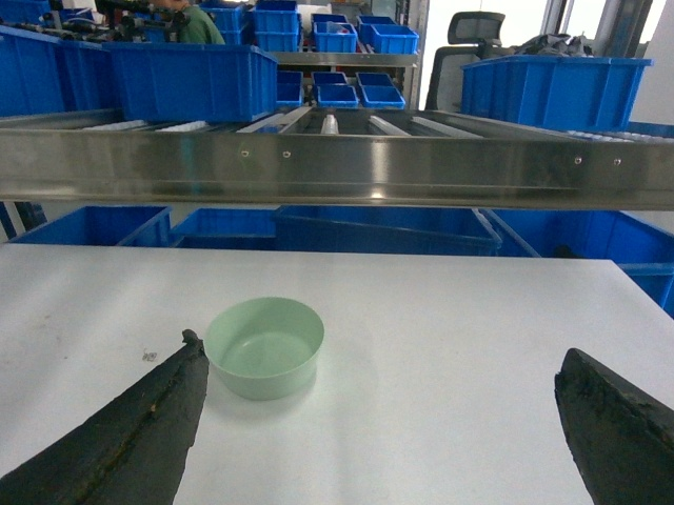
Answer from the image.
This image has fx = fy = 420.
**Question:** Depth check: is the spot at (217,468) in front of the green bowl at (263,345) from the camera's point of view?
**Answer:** yes

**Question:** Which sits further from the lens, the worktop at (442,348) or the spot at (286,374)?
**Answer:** the worktop at (442,348)

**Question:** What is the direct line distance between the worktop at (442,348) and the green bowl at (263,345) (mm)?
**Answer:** 201 millimetres

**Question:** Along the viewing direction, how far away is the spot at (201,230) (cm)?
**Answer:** 154 centimetres

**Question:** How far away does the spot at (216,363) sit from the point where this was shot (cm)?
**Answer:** 39 centimetres

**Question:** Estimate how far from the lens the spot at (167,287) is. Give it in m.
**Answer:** 0.57 metres

